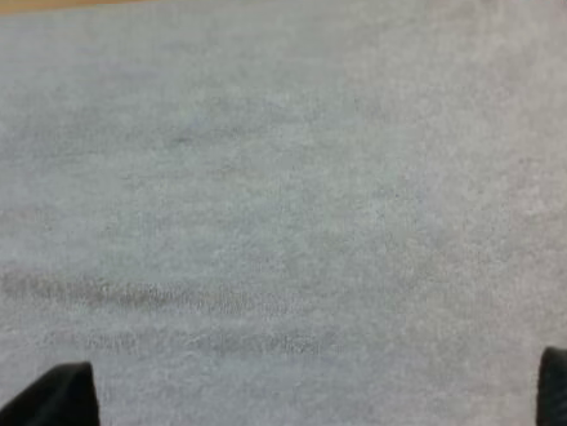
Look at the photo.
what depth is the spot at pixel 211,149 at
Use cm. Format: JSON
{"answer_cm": 56.3}
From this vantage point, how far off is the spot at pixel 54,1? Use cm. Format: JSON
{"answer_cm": 73.1}
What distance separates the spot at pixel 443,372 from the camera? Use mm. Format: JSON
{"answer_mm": 416}
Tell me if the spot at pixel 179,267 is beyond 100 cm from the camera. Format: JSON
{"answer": false}
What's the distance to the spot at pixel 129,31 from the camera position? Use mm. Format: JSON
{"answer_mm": 679}
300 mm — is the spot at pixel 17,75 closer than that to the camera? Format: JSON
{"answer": false}
